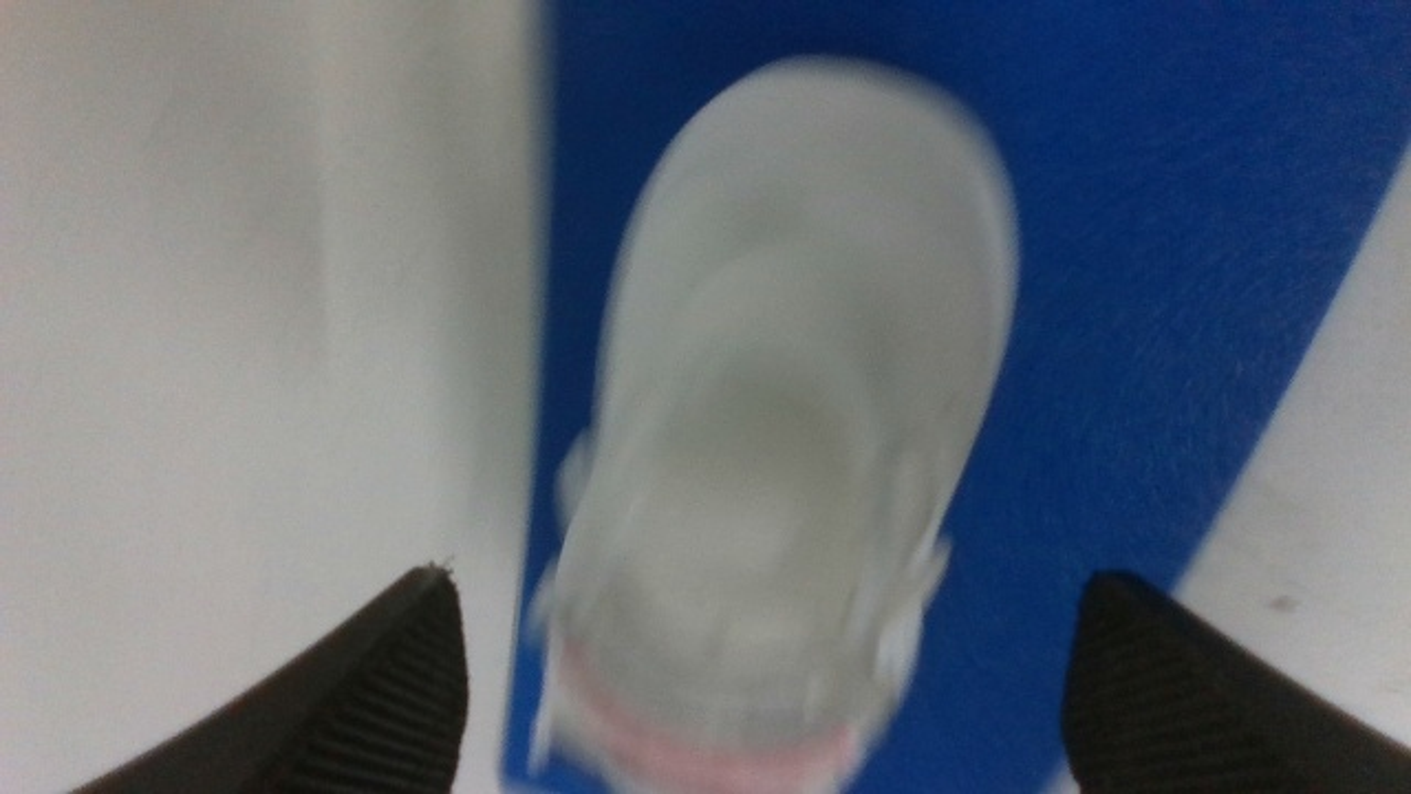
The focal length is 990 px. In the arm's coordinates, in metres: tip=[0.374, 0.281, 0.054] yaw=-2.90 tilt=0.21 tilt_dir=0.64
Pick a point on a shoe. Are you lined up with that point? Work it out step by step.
Shoe: at (770, 420)
Where the gripper would land: (794, 493)
Error right in the picture ~ -0.004 m
Error up in the picture ~ 0.012 m
Picture right, in the arm's axes = (cos(yaw), sin(yaw)) = (cos(-2.90), sin(-2.90)) = (-0.971, -0.239)
Picture up, in the arm's axes = (-sin(yaw), cos(yaw)) = (0.239, -0.971)
Move = error right * picture right + error up * picture up = -0.004 * (-0.971, -0.239) + 0.012 * (0.239, -0.971) = (0.007, -0.011) m
Goal = tip + move = (0.374, 0.281) + (0.007, -0.011) = (0.381, 0.270) m
Length of the move = sqrt(0.007**2 + (-0.011)**2) = 0.013 m
Lined up (within 0.02 m)? 0.013 < 0.02, so yes
